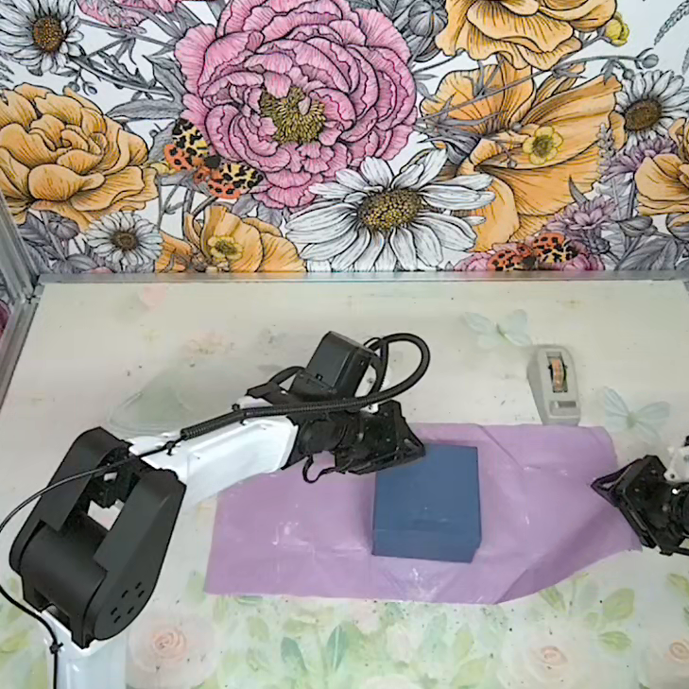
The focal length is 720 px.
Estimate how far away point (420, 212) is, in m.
1.19
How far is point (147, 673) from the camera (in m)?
0.83
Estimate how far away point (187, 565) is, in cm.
91.8
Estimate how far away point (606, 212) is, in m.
1.20
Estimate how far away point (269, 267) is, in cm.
129.4
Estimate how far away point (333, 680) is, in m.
0.82
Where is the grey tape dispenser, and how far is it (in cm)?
(552, 367), 106.1 cm
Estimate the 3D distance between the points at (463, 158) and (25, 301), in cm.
79.7
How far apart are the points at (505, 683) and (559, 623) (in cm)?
10.3
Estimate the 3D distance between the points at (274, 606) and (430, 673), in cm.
20.0
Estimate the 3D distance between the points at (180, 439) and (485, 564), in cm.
50.1
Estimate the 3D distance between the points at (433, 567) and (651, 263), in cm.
72.7
